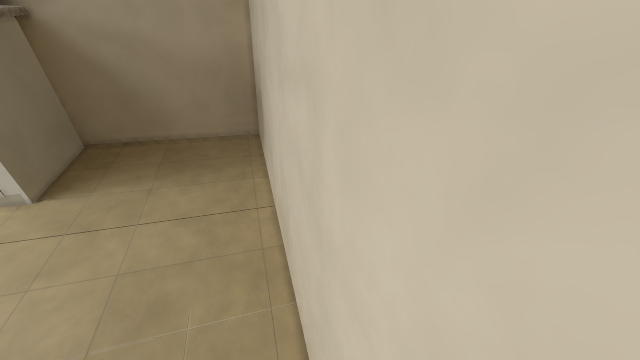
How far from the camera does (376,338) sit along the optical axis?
33.4 centimetres

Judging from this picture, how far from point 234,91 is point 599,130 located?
7.668 feet

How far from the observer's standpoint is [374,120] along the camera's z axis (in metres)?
0.28

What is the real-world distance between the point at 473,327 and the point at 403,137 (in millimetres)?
153

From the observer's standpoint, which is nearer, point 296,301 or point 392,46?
point 392,46

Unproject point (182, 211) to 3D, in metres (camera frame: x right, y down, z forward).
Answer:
(-0.829, 0.190, 1.525)

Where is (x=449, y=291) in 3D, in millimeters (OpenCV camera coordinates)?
(99, 85, 194)

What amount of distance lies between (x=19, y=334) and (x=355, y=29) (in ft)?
5.03

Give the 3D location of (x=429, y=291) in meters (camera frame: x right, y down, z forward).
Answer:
(0.094, 0.096, 0.217)

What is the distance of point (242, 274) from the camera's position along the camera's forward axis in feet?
3.97

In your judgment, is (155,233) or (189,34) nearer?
(155,233)

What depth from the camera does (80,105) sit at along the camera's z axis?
6.257ft

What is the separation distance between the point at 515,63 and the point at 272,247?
4.394 feet

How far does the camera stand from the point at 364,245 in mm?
338

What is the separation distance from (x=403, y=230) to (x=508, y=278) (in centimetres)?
10.3

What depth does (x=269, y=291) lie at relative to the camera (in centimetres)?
114.9

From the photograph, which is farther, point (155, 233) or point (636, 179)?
point (155, 233)

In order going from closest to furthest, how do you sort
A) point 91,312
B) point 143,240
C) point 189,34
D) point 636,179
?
point 636,179, point 91,312, point 143,240, point 189,34

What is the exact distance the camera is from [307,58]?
504 mm

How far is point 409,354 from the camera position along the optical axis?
0.851ft

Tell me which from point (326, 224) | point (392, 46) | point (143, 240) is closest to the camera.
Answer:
point (392, 46)

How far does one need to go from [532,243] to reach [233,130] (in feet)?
8.03

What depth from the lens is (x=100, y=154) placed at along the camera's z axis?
1.97 meters
